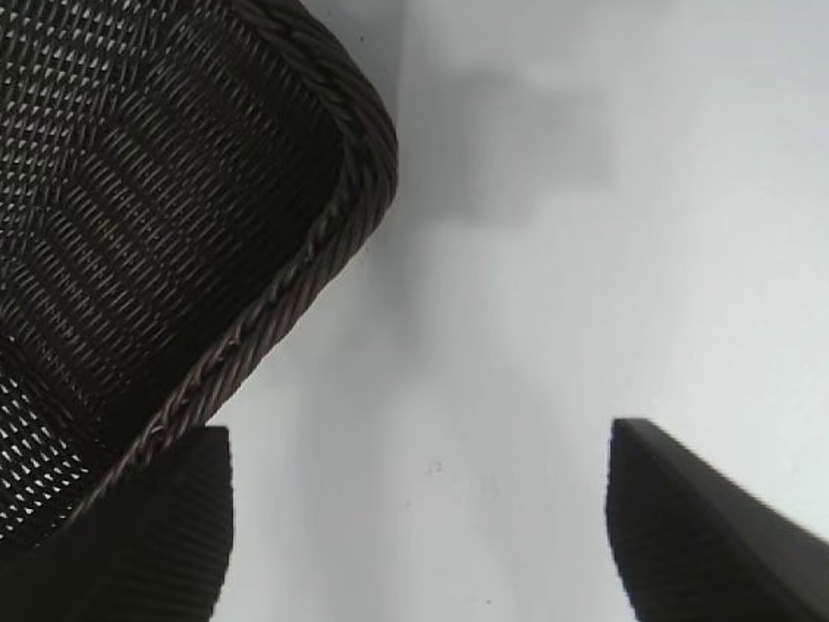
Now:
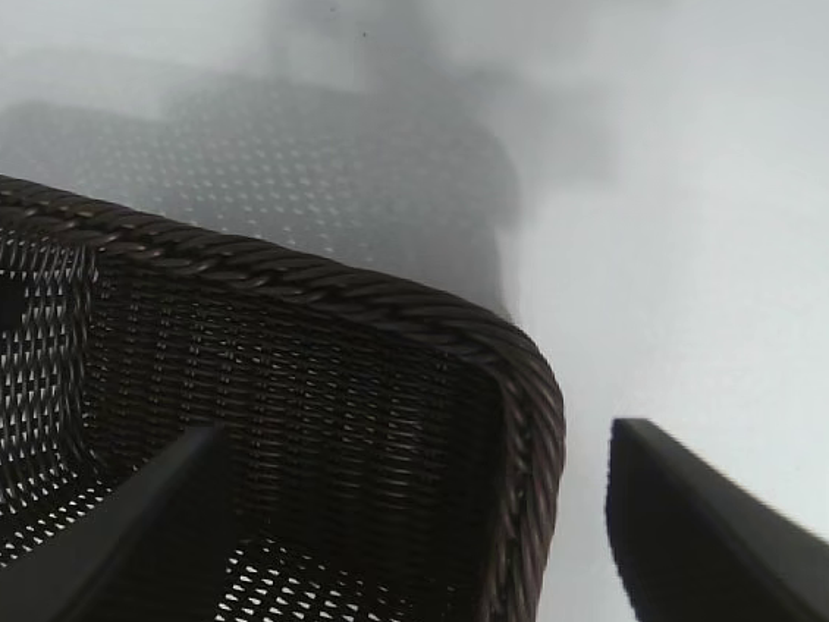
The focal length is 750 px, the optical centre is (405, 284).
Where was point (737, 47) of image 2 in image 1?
[735, 52]
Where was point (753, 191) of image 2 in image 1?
[751, 196]
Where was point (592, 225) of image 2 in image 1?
[590, 229]
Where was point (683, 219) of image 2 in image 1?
[680, 224]
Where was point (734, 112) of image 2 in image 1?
[732, 117]
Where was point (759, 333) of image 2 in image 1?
[756, 338]
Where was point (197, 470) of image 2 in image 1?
on the gripper
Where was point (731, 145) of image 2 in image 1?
[729, 151]
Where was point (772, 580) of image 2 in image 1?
on the gripper
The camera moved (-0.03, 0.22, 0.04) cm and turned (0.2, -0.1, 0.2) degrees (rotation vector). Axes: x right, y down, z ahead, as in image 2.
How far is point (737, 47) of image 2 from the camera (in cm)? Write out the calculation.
Match in image 1: (735, 52)
Lens distortion: small
Without the rotation = (735, 52) rotated by (-0.2, 0.1, -0.2) degrees = (735, 54)
Parallax in y = 54 - 47 = 7 px, too small to triangulate
Estimated depth ≈ 27.2 cm
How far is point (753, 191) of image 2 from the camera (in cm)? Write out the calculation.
Match in image 1: (751, 196)
Lens distortion: small
Without the rotation = (751, 196) rotated by (-0.2, 0.1, -0.2) degrees = (752, 197)
Parallax in y = 197 - 191 = 6 px, too small to triangulate
Estimated depth ≈ 27.2 cm
